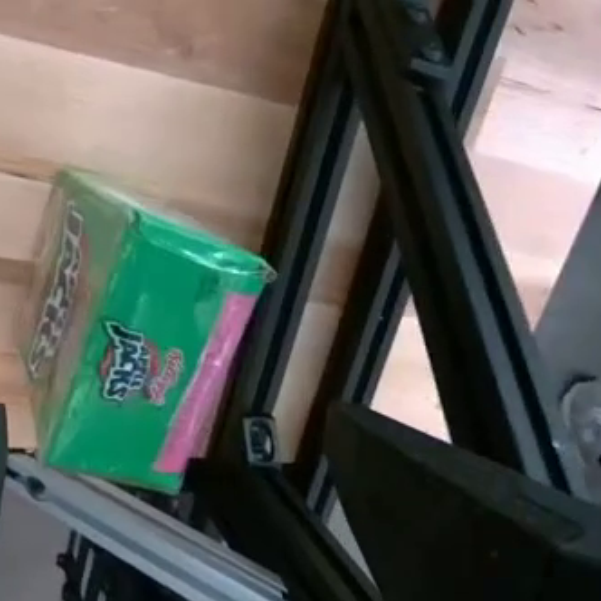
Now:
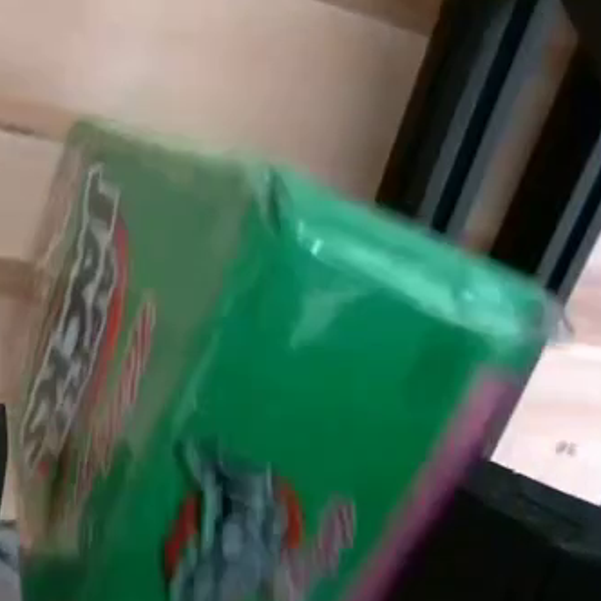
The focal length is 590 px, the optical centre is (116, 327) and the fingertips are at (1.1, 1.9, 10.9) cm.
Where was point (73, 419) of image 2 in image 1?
[60, 337]
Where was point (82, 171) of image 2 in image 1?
[64, 203]
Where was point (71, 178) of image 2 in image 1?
[57, 207]
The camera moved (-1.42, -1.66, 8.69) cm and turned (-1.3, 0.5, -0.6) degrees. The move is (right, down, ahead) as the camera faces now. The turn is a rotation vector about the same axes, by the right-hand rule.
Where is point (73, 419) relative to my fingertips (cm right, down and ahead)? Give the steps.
Same point in image 1: (60, 337)
Lens distortion: small
Corrected for the turn = (60, 337) rotated by (1.3, -0.5, 0.6) degrees = (55, 323)
Shift in y = 323 - 419 = -96 px
Pixels from centre = 323 - 327 = -4 px
Depth = (focal length * move down - pixels from centre * move ahead) / shift = (590 * (-1.66) - (-4) * 8.69) / (-96) = (-979.4 - (-34.76)) / (-96) = -944.64 / (-96) = 9.8 cm
Right of the camera = (x - centre x) * depth / focal length = (73 - 116) * 9.8 / 590 = -0.7 cm
Down from the camera = (y - centre y) * depth / focal length = (419 - 327) * 9.8 / 590 = 1.5 cm
From the fingertips = (right, down, depth) - fingertips = (-0.7, 1.5, 9.8) - (1.1, 1.9, 10.9) = (-1.8, -0.4, -1.1) cm
Would closing now pinch that exact spot? yes
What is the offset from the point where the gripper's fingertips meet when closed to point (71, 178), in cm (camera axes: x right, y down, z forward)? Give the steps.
Same point in image 1: (57, 207)
Lens distortion: small, but there's too little parallax to triangulate reliably
Depth by eye ~ 14.9 cm
Right of the camera = (x - centre x) * depth / focal length = (71 - 116) * 14.9 / 590 = -1.1 cm
Down from the camera = (y - centre y) * depth / focal length = (178 - 327) * 14.9 / 590 = -3.8 cm
From the fingertips = (right, down, depth) - fingertips = (-1.1, -3.8, 14.9) - (1.1, 1.9, 10.9) = (-2.2, -5.7, 4.0) cm
Would closing now pinch that exact spot? no
